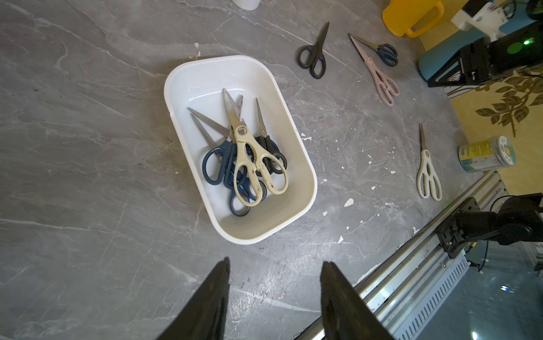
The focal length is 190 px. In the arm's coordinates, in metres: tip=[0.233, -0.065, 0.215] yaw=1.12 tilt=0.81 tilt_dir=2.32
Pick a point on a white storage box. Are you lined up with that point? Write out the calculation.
White storage box: at (196, 80)
Where the gripper would land, going straight down: (230, 243)
Offset right in the image: about -0.059 m
Offset up in the image: about 0.218 m
Image right, in the arm's axes = (cos(yaw), sin(yaw)) = (cos(1.12), sin(1.12)) = (0.436, 0.900)
Image up, in the arm's axes = (-sin(yaw), cos(yaw)) = (-0.900, 0.436)
Move = offset right * image right + offset up * image up = -0.059 * (0.436, 0.900) + 0.218 * (-0.900, 0.436) = (-0.222, 0.042) m
Goal = tip + move = (0.233, -0.065) + (-0.222, 0.042) = (0.011, -0.023) m
Length of the move = sqrt((-0.222)^2 + 0.042^2) = 0.226 m
Lined up (within 0.02 m)? 0.226 >= 0.02, so no
